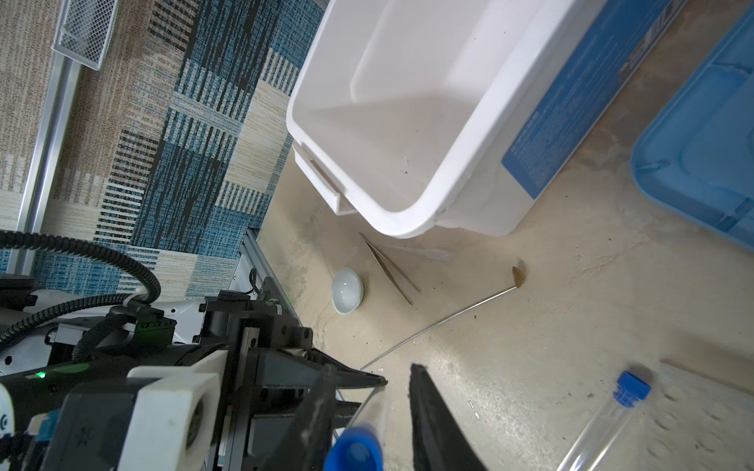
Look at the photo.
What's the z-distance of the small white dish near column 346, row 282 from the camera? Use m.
0.409 meters

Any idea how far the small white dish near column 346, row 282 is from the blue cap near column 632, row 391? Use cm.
31.6 centimeters

